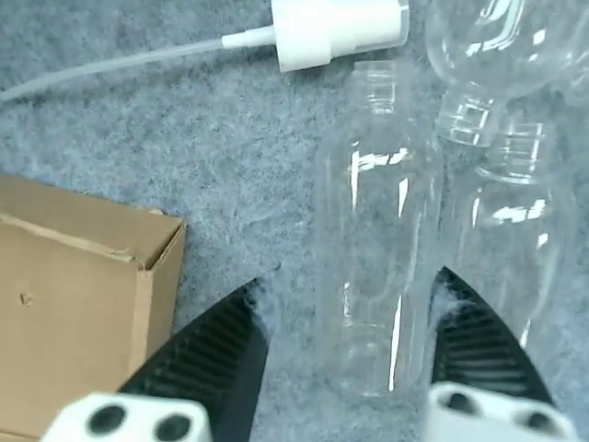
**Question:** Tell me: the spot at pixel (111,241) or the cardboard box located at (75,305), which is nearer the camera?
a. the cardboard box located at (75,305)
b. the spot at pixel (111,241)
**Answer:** b

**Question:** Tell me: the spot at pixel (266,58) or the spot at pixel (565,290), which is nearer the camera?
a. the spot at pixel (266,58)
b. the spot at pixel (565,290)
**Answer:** a

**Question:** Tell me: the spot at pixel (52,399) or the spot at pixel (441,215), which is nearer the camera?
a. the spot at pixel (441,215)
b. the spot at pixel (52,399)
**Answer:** a

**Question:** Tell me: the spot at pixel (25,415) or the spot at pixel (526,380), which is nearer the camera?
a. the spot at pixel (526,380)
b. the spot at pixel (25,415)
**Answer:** a

